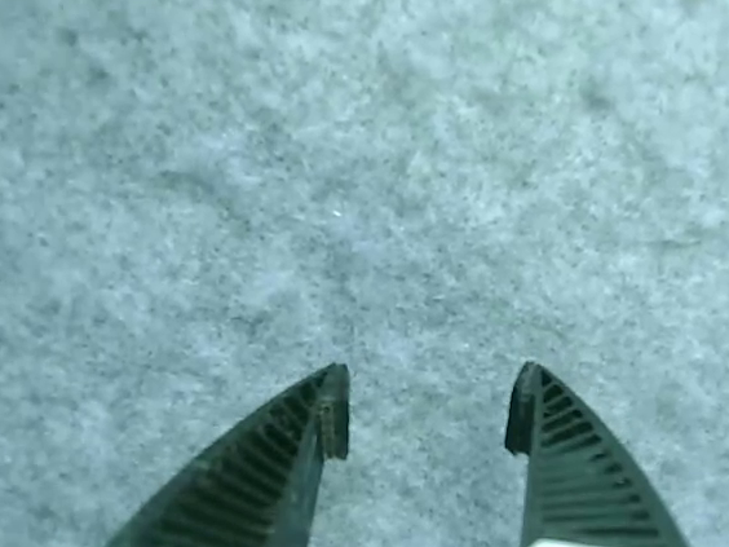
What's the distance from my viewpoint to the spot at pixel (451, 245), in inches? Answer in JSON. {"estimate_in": 5.3}
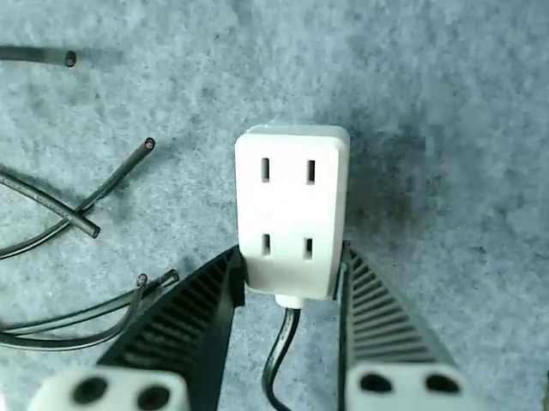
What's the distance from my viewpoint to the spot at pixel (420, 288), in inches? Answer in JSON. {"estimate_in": 5.7}
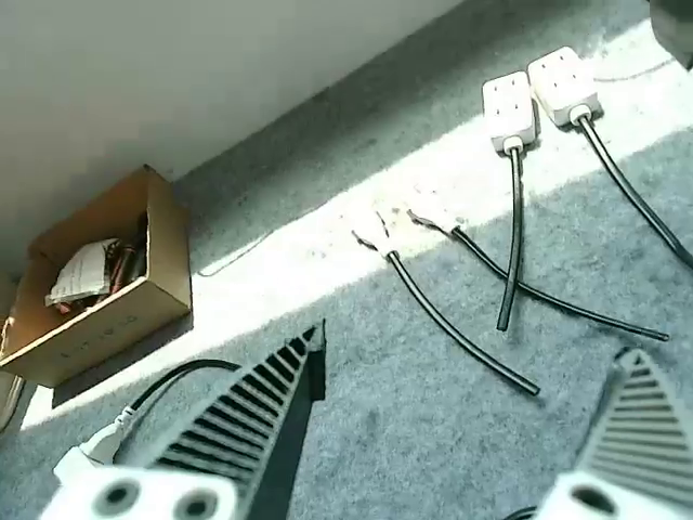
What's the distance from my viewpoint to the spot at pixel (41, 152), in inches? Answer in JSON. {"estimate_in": 18.3}
